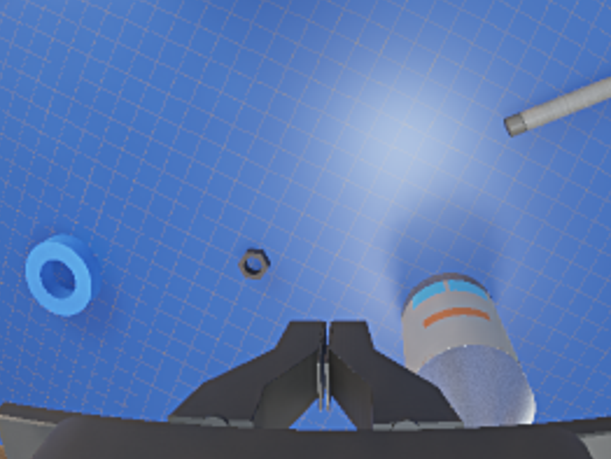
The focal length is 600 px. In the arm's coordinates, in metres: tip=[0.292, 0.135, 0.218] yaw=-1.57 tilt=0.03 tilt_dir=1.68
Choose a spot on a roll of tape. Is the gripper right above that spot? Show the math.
Roll of tape: at (47, 280)
Where the gripper would land: (359, 172)
Error right in the image ≈ -0.241 m
Error up in the image ≈ -0.082 m
Image right, in the arm's axes = (cos(yaw), sin(yaw)) = (cos(-1.57), sin(-1.57)) = (0.001, -1.000)
Image up, in the arm's axes = (-sin(yaw), cos(yaw)) = (1.000, 0.001)
Move = error right × image right + error up × image up = -0.241 × (0.001, -1.000) + (-0.082) × (1.000, 0.001) = (-0.082, 0.241) m
New position = tip + move = (0.292, 0.135) + (-0.082, 0.241) = (0.210, 0.376) m
Length of the move = √((-0.082)² + 0.241²) = 0.255 m
Lined up (within 0.02 m)? 0.255 ≥ 0.02, so no
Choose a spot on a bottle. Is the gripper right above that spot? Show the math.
Bottle: at (465, 350)
Where the gripper would land: (359, 172)
Error right in the image ≈ 0.059 m
Error up in the image ≈ -0.072 m
Image right, in the arm's axes = (cos(yaw), sin(yaw)) = (cos(-1.57), sin(-1.57)) = (0.001, -1.000)
Image up, in the arm's axes = (-sin(yaw), cos(yaw)) = (1.000, 0.001)
Move = error right × image right + error up × image up = 0.059 × (0.001, -1.000) + (-0.072) × (1.000, 0.001) = (-0.072, -0.059) m
New position = tip + move = (0.292, 0.135) + (-0.072, -0.059) = (0.220, 0.076) m
Length of the move = √((-0.072)² + (-0.059)²) = 0.093 m
Lined up (within 0.02 m)? 0.093 ≥ 0.02, so no
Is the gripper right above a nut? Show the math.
Nut: at (248, 271)
Where the gripper would land: (359, 172)
Error right in the image ≈ -0.078 m
Error up in the image ≈ -0.069 m
Image right, in the arm's axes = (cos(yaw), sin(yaw)) = (cos(-1.57), sin(-1.57)) = (0.001, -1.000)
Image up, in the arm's axes = (-sin(yaw), cos(yaw)) = (1.000, 0.001)
Move = error right × image right + error up × image up = -0.078 × (0.001, -1.000) + (-0.069) × (1.000, 0.001) = (-0.069, 0.078) m
New position = tip + move = (0.292, 0.135) + (-0.069, 0.078) = (0.223, 0.213) m
Length of the move = √((-0.069)² + 0.078²) = 0.104 m
Lined up (within 0.02 m)? 0.104 ≥ 0.02, so no
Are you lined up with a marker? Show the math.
Marker: at (574, 101)
Where the gripper would land: (359, 172)
Error right in the image ≈ 0.142 m
Error up in the image ≈ 0.051 m
Image right, in the arm's axes = (cos(yaw), sin(yaw)) = (cos(-1.57), sin(-1.57)) = (0.001, -1.000)
Image up, in the arm's axes = (-sin(yaw), cos(yaw)) = (1.000, 0.001)
Move = error right × image right + error up × image up = 0.142 × (0.001, -1.000) + 0.051 × (1.000, 0.001) = (0.051, -0.142) m
New position = tip + move = (0.292, 0.135) + (0.051, -0.142) = (0.343, -0.007) m
Length of the move = √(0.051² + (-0.142)²) = 0.151 m
Lined up (within 0.02 m)? 0.151 ≥ 0.02, so no
